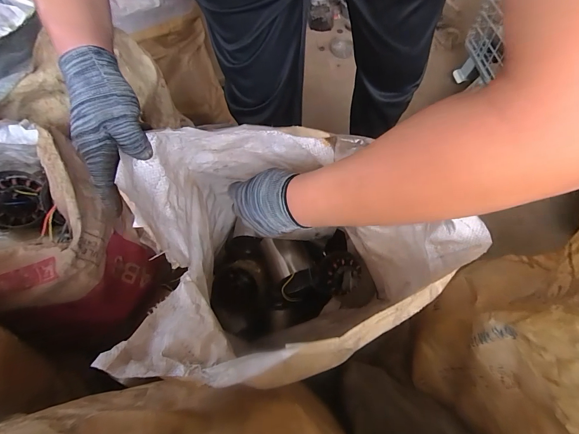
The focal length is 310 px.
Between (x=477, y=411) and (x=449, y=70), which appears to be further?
(x=449, y=70)

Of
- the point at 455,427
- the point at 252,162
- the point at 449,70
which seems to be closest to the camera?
the point at 252,162

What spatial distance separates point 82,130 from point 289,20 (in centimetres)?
40.1

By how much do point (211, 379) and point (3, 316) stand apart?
37.4cm

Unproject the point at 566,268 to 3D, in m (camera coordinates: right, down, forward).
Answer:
(0.388, 0.073, 0.444)

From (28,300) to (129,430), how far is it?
0.311 meters

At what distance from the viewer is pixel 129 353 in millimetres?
367

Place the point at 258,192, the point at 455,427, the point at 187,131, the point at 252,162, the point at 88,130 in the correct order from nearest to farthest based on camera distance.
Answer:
1. the point at 88,130
2. the point at 187,131
3. the point at 258,192
4. the point at 252,162
5. the point at 455,427

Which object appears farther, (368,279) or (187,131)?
(368,279)

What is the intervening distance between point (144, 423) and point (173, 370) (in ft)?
0.205

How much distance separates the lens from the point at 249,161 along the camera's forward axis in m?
0.514

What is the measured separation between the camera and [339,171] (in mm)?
298

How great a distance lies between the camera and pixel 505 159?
0.180m

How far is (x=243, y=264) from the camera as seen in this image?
630mm

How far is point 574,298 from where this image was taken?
0.347m

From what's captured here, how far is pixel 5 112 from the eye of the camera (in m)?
0.522

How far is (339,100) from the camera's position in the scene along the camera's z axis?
56.72 inches

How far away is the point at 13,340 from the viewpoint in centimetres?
40.4

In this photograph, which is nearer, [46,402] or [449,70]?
[46,402]

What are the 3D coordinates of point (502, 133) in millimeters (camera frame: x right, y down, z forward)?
(119, -46, 176)

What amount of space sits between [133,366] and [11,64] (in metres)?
0.684

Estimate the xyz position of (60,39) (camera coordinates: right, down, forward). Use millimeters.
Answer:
(-234, -181, 320)

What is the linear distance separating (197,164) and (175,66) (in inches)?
19.73
